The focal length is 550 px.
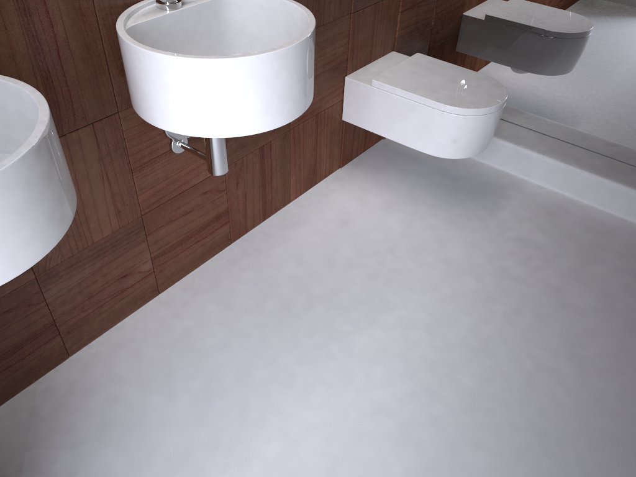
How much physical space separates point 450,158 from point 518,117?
600 millimetres

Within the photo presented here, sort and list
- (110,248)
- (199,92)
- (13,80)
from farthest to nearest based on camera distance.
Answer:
1. (110,248)
2. (199,92)
3. (13,80)

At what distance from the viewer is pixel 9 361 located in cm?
138

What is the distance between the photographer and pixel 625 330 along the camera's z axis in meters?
1.69

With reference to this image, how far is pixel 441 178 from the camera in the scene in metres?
2.28

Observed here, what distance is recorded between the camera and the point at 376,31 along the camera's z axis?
207cm

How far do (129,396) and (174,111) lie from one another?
2.60 ft

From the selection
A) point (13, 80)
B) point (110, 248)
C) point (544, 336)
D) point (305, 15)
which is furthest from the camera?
point (544, 336)

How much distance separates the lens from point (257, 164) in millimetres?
1845

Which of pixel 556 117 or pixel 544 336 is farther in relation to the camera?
pixel 556 117

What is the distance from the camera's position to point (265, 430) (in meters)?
1.40

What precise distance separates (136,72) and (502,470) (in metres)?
1.23

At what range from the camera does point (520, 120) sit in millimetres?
2350

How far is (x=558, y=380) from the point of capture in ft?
5.06

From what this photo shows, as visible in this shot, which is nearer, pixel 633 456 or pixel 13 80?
pixel 13 80

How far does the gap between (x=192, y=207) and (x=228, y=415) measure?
63cm

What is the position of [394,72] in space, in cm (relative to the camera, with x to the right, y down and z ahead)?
(28, -61, 201)

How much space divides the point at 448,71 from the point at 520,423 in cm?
125

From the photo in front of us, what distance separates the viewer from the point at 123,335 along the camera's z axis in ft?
5.28

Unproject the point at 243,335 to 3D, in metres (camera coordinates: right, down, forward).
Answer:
(-0.22, 0.29, 1.63)

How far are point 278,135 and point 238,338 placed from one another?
0.70m

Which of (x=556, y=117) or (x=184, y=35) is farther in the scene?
(x=556, y=117)

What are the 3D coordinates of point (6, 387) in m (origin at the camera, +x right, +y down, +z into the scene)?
(-0.80, 0.38, 1.41)
